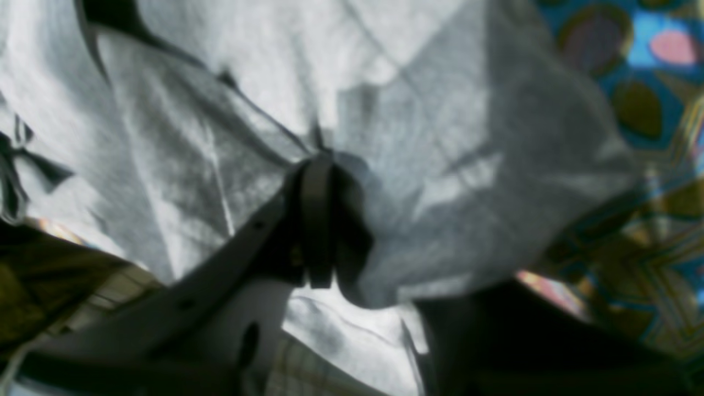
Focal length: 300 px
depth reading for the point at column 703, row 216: 0.07 meters
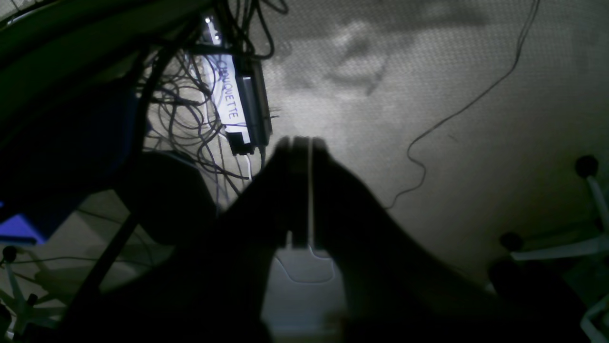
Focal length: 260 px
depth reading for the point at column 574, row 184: 0.90 meters
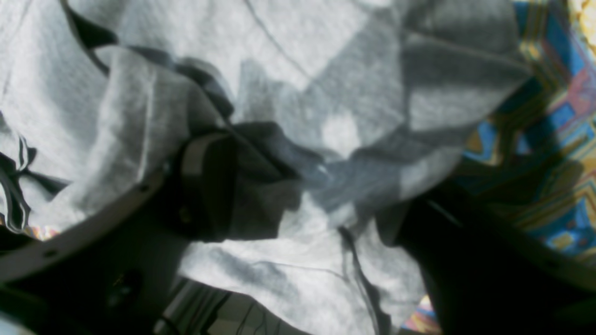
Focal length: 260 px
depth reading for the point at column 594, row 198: 0.07 meters
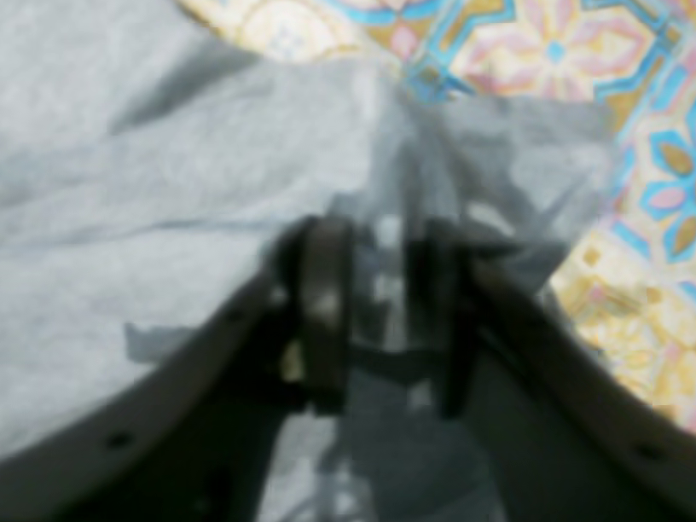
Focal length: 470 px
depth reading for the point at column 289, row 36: 0.18 meters
